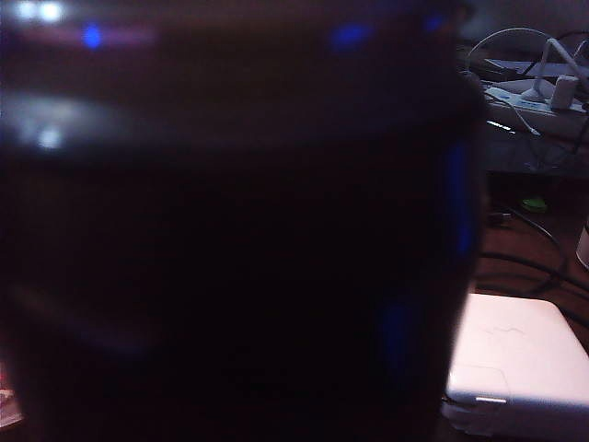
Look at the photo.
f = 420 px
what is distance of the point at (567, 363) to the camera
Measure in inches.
Somewhere near 8.1 in.
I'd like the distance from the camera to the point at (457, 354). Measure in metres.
Around 0.209 m.
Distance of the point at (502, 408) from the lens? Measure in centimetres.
About 18.9 cm from the camera.
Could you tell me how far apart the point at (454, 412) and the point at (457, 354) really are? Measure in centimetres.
approx 2.8 cm
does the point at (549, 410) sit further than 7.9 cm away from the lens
Yes.
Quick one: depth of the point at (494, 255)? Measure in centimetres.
About 33.5 cm from the camera.
